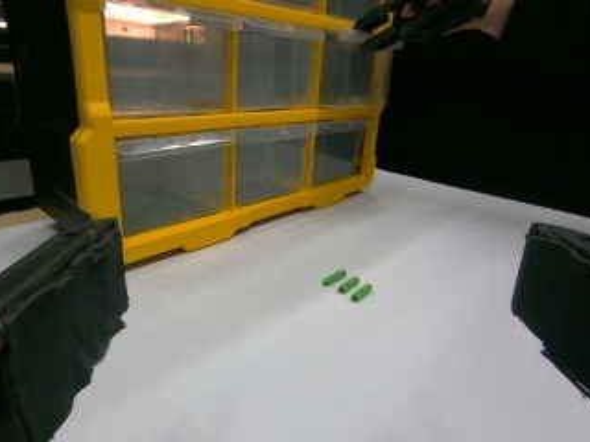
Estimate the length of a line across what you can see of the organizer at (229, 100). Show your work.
Real span ≈ 41.3 cm
Edge pixels: (24, 131), (377, 131)
Apparent span = 377 − 24 = 353 px
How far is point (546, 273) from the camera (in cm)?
8.4
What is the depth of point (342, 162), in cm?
53.8
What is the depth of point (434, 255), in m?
0.397
